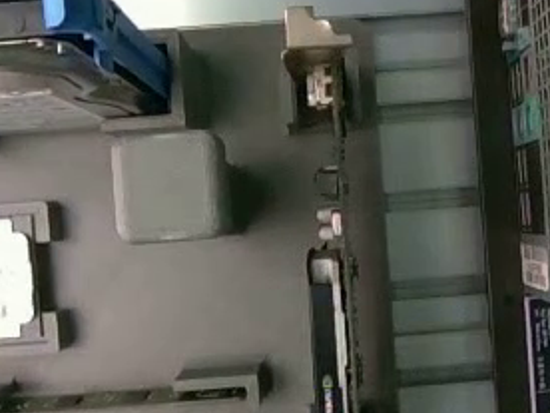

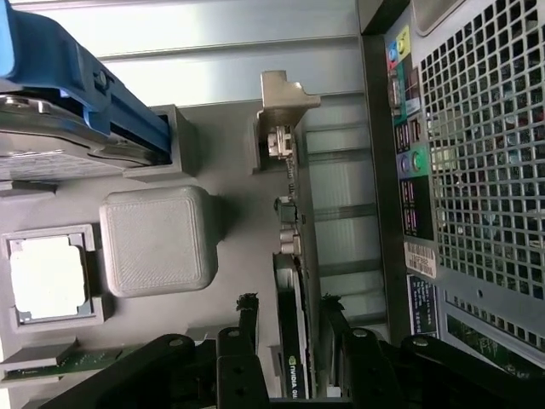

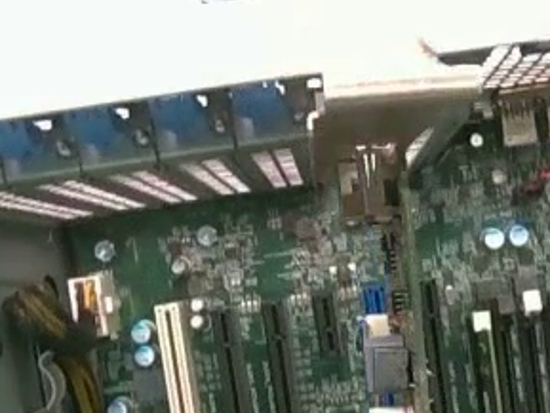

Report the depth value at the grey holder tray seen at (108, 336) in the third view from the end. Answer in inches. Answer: 13.8 inches
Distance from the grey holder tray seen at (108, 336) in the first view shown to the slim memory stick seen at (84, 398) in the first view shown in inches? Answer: 1.1 inches
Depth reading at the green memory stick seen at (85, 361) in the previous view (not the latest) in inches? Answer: 8.2 inches
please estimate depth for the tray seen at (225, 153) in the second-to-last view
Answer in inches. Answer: 8.9 inches
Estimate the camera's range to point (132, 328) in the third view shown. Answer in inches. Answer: 11.8 inches
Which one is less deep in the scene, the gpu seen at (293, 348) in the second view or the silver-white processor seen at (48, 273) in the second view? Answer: The gpu
